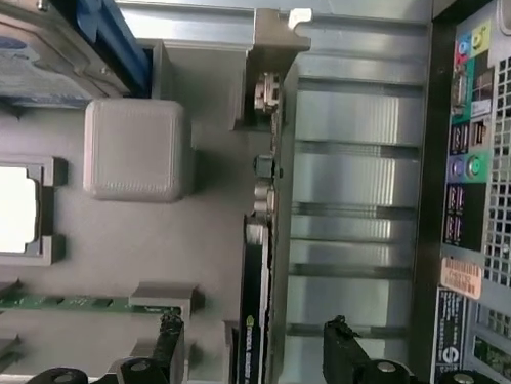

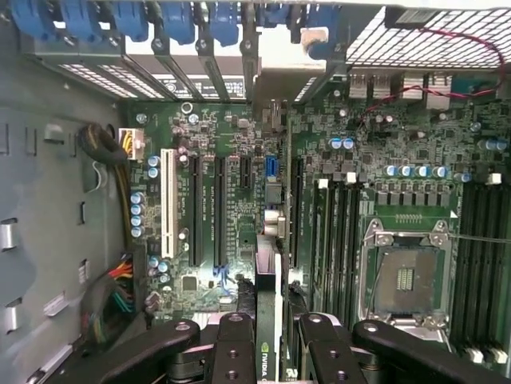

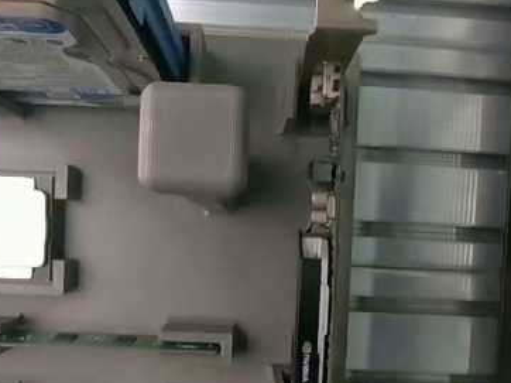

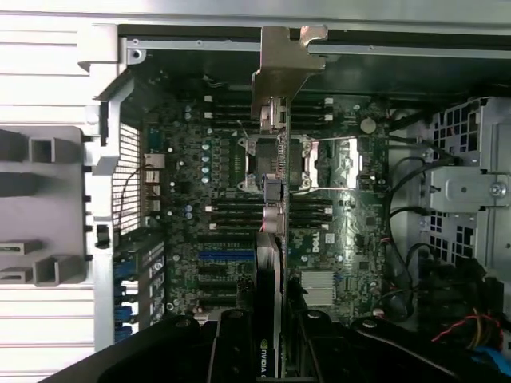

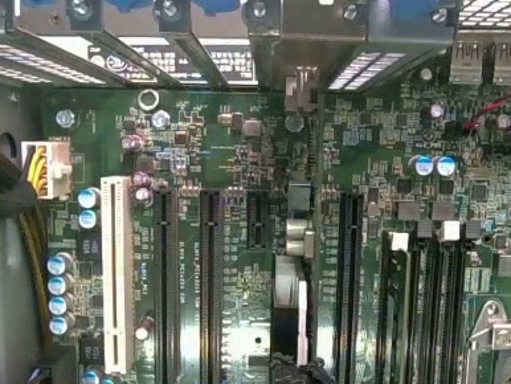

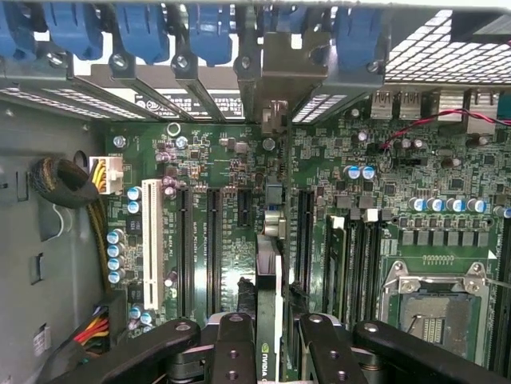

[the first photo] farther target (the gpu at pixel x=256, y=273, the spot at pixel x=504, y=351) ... The spot at pixel x=504, y=351
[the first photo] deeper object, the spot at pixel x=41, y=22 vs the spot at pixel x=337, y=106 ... The spot at pixel x=337, y=106
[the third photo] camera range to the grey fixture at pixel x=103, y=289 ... 11.3 inches
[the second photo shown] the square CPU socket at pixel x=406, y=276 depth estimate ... 10.4 inches
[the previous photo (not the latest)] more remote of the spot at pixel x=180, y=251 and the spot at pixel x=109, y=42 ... The spot at pixel x=180, y=251
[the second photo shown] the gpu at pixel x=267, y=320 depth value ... 4.9 inches
